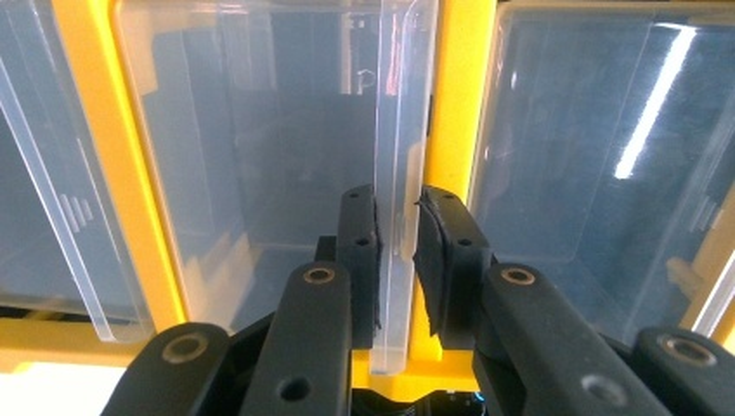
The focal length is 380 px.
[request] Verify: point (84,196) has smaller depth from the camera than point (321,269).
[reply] no
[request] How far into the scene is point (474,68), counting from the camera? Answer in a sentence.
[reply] Point (474,68) sits 93 mm from the camera.
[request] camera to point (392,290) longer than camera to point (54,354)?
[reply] no
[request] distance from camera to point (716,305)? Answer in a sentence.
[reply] Measured from the camera, point (716,305) is 112 mm away.
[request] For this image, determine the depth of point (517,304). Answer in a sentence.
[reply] The depth of point (517,304) is 64 mm.
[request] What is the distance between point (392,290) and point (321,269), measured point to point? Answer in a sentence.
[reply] The straight-line distance between point (392,290) and point (321,269) is 29 mm.
